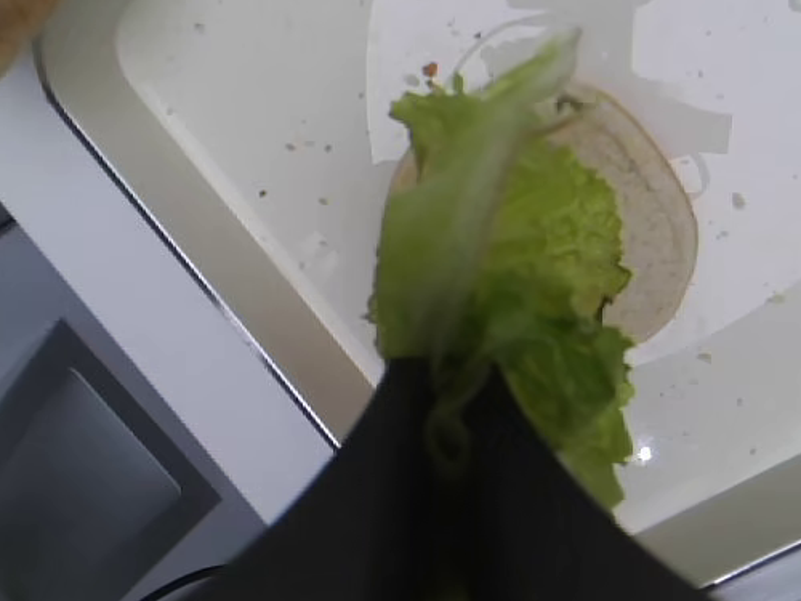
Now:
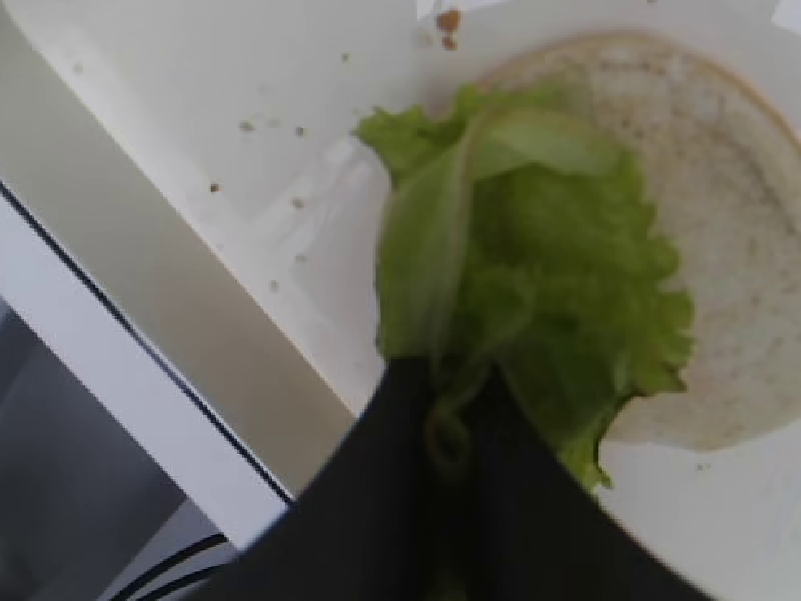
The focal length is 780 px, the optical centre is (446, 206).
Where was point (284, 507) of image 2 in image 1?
on the gripper
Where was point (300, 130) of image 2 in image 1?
[328, 147]
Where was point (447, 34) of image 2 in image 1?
[429, 78]
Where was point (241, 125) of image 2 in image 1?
[286, 146]
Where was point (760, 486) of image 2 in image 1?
[654, 395]
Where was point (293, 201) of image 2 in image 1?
[320, 200]
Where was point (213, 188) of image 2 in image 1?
[262, 194]
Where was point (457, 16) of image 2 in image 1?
[435, 67]
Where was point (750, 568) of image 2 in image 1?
[655, 467]
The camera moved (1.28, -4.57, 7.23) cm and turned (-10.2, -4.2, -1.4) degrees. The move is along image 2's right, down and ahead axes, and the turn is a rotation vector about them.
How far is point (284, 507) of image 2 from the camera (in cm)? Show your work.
Same point in image 1: it moves with the camera, so can't triangulate
Depth ≈ 7.9 cm
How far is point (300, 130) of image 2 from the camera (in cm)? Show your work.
Same point in image 1: (328, 147)
Lens distortion: small
With the camera's turn undone = (328, 147) rotated by (10.2, 4.2, 1.4) degrees = (387, 3)
Disparity in y = 3 − 130 = -127 px
Pixels from centre = 3 − 206 = -203 px
Depth = (focal length × move down − pixels from centre × move ahead) ÷ disparity = (780 × (-4.57) − (-203) × 7.23) ÷ (-127) = (-3564.6 − (-1467.69)) ÷ (-127) = -2096.91 ÷ (-127) = 16.5 cm
